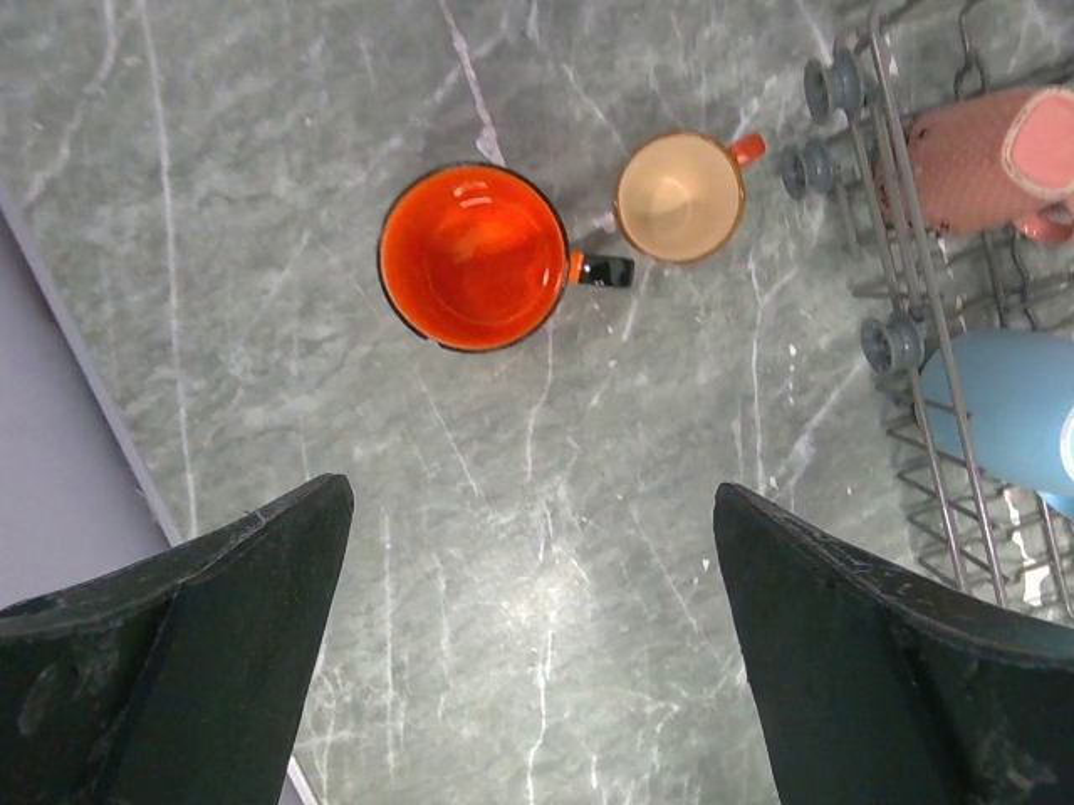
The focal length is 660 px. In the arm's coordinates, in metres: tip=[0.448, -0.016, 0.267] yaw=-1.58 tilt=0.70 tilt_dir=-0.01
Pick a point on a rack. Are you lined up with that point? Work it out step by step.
Rack: at (985, 537)
Going straight down, the gripper lands at: (545, 368)
Offset right in the image ≈ 0.213 m
Offset up in the image ≈ -0.071 m
Image right, in the arm's axes = (cos(yaw), sin(yaw)) = (cos(-1.58), sin(-1.58)) = (-0.009, -1.000)
Image up, in the arm's axes = (-sin(yaw), cos(yaw)) = (1.000, -0.009)
Move = offset right × image right + offset up × image up = 0.213 × (-0.009, -1.000) + (-0.071) × (1.000, -0.009) = (-0.073, -0.212) m
Target = tip + move = (0.448, -0.016) + (-0.073, -0.212) = (0.375, -0.228) m
Distance to move = √((-0.073)² + (-0.212)²) = 0.224 m
Lined up (within 0.02 m)? 0.224 ≥ 0.02, so no
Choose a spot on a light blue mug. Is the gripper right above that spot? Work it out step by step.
Light blue mug: at (1016, 373)
Going straight down, the gripper lands at: (545, 368)
Offset right in the image ≈ 0.231 m
Offset up in the image ≈ 0.006 m
Image right, in the arm's axes = (cos(yaw), sin(yaw)) = (cos(-1.58), sin(-1.58)) = (-0.009, -1.000)
Image up, in the arm's axes = (-sin(yaw), cos(yaw)) = (1.000, -0.009)
Move = offset right × image right + offset up × image up = 0.231 × (-0.009, -1.000) + 0.006 × (1.000, -0.009) = (0.004, -0.231) m
Target = tip + move = (0.448, -0.016) + (0.004, -0.231) = (0.452, -0.247) m
Distance to move = √(0.004² + (-0.231)²) = 0.231 m
Lined up (within 0.02 m)? 0.231 ≥ 0.02, so no
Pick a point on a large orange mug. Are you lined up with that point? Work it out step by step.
Large orange mug: at (479, 264)
Going straight down, the gripper lands at: (545, 368)
Offset right in the image ≈ -0.039 m
Offset up in the image ≈ 0.063 m
Image right, in the arm's axes = (cos(yaw), sin(yaw)) = (cos(-1.58), sin(-1.58)) = (-0.009, -1.000)
Image up, in the arm's axes = (-sin(yaw), cos(yaw)) = (1.000, -0.009)
Move = offset right × image right + offset up × image up = -0.039 × (-0.009, -1.000) + 0.063 × (1.000, -0.009) = (0.063, 0.038) m
Target = tip + move = (0.448, -0.016) + (0.063, 0.038) = (0.511, 0.022) m
Distance to move = √(0.063² + 0.038²) = 0.074 m
Lined up (within 0.02 m)? 0.074 ≥ 0.02, so no
